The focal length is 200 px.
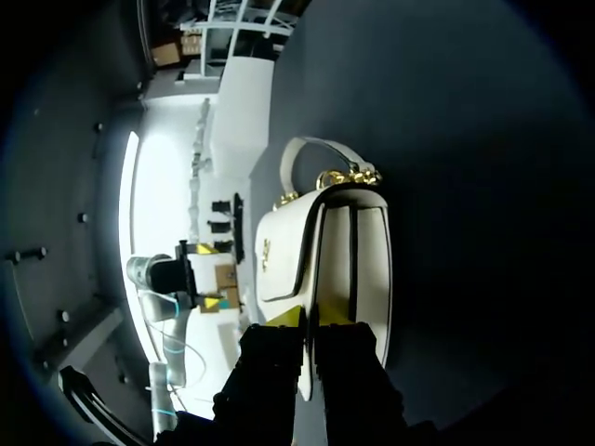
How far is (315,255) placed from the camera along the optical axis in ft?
0.36

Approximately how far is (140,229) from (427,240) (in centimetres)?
336.9

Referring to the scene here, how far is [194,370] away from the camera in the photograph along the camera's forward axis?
7.470ft

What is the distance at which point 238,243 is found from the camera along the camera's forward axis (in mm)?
1783

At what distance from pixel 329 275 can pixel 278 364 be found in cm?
6.4

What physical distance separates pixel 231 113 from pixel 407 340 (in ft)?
1.73

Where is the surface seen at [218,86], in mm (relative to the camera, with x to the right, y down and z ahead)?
(-1488, -2391, 2377)

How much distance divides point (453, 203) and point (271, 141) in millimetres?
413

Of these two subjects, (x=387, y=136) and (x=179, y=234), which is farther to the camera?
(x=179, y=234)

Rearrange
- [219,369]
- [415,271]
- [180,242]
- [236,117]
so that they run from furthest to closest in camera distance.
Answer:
[219,369]
[236,117]
[180,242]
[415,271]

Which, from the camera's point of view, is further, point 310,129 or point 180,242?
point 180,242

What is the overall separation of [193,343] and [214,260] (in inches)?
59.76

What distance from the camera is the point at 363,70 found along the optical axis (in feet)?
0.42

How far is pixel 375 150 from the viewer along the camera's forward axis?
0.13 metres

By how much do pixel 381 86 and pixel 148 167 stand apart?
11.152ft

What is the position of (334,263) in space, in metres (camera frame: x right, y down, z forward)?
(0.016, 0.020, 0.118)

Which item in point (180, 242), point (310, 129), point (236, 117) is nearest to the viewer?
point (310, 129)

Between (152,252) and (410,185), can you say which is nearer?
(410,185)

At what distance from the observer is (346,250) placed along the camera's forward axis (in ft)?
0.39

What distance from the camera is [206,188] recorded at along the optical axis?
2646mm

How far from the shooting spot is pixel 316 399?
22.1 cm

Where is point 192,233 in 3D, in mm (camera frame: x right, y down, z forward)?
(-1190, 33, 1802)

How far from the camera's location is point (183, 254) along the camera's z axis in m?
0.34
